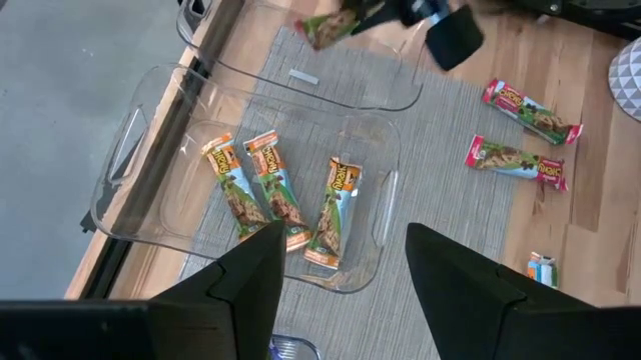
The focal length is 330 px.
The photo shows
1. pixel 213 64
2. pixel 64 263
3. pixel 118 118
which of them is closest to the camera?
pixel 213 64

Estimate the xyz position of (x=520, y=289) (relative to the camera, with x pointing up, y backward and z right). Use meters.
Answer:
(-0.021, -0.064, 0.040)

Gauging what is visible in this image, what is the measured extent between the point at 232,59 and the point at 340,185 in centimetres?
22.2

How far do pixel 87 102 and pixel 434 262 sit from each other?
5.025 ft

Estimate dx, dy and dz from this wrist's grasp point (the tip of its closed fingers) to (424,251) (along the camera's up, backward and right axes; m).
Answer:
(0.000, 0.018, 0.019)

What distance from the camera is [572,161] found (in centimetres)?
43.6

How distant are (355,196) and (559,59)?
0.376 meters

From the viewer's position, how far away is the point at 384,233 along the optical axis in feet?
1.284

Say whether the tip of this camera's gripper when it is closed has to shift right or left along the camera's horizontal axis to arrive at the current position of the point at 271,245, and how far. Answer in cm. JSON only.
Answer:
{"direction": "left", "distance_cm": 2.3}

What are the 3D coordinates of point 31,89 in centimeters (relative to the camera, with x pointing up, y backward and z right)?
(36.5, -124.3, -112.7)

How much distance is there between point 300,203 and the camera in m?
0.390

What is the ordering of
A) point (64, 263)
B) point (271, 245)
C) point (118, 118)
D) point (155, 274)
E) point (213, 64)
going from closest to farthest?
point (271, 245), point (155, 274), point (213, 64), point (64, 263), point (118, 118)

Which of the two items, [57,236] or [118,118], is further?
[118,118]

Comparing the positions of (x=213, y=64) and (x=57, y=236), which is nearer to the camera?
(x=213, y=64)

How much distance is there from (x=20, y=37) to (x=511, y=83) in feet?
5.769

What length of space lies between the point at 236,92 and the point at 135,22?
50.20 inches

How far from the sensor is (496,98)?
0.432m

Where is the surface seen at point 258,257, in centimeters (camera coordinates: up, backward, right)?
(-1.8, -7.7, -1.5)

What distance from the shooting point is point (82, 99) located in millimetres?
1248

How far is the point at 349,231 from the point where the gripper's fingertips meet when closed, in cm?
28.2

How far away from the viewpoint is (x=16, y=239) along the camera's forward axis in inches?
43.81

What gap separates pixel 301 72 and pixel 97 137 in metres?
1.140

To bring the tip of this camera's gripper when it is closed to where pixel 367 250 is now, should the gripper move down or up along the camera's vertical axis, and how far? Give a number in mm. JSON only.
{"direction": "down", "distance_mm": 60}

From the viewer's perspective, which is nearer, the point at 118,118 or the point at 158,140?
the point at 158,140

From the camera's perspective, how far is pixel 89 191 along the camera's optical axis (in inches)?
46.01

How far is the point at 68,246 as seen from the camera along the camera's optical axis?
1.122 m

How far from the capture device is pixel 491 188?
41.6 cm
